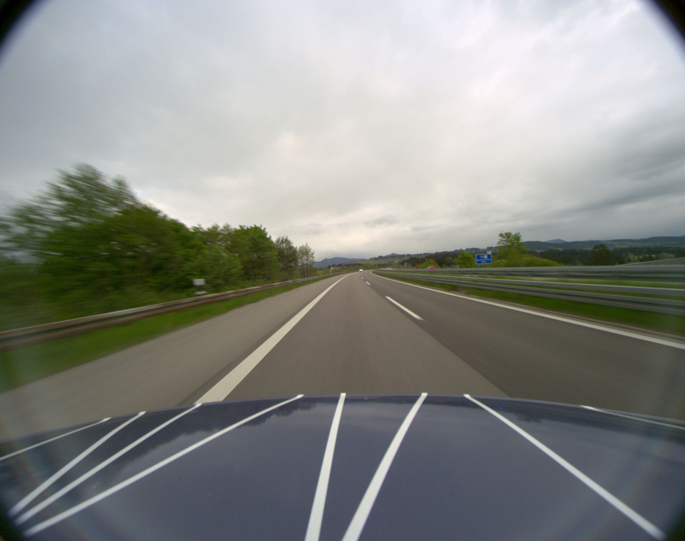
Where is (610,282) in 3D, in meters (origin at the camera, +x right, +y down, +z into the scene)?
(9.69, 0.34, 8.75)

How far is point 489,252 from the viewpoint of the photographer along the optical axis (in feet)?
168

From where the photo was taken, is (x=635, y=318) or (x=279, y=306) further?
(x=279, y=306)

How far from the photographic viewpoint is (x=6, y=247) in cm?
1085

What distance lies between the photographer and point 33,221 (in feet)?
37.7

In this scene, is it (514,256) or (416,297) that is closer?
(416,297)

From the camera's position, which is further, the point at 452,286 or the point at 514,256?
the point at 514,256

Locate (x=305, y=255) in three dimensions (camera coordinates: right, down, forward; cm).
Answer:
(-959, -437, 5991)

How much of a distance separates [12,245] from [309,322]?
16493 mm

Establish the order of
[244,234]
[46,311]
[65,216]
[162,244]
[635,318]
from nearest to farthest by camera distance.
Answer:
[635,318]
[46,311]
[65,216]
[162,244]
[244,234]

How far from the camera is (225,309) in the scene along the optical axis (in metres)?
10.3

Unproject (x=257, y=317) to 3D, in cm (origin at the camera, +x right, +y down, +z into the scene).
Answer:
(-321, 164, 894)

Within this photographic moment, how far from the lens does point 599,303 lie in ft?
21.7

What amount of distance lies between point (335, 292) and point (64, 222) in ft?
53.3

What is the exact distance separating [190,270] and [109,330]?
13925mm

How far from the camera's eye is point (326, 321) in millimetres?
7881

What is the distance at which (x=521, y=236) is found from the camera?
54.7 meters

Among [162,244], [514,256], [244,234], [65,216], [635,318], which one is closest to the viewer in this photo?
[635,318]

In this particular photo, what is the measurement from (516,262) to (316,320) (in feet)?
174

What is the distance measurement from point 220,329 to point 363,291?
12.1 meters

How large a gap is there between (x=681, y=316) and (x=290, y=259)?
50.4m

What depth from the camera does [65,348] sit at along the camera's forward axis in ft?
15.7

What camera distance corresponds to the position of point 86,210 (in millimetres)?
11999
